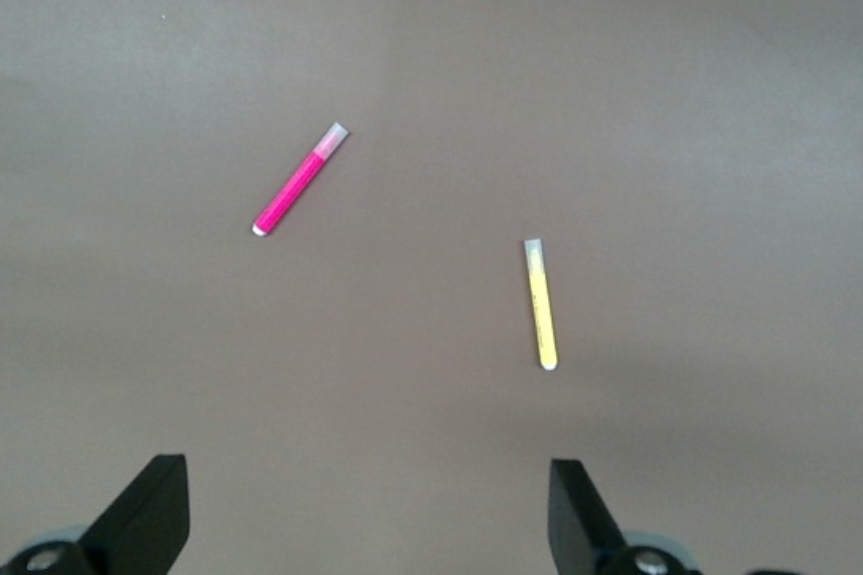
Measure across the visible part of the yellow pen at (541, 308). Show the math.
True span ≈ 13.3 cm
Endpoints: (532, 239), (549, 369)
Span in the image = √((549 - 532)² + (369 - 239)²) = 131 px
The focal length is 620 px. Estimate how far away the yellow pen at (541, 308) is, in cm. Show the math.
Depth = focal length × true span / span in the image = 620 × 13.3 / 131 = 62.9 cm
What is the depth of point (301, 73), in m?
0.587
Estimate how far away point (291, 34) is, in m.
0.582
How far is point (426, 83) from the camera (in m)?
0.588
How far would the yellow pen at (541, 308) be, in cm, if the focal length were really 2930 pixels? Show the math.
Depth = focal length × true span / span in the image = 2930 × 13.3 / 131 = 297.5 cm
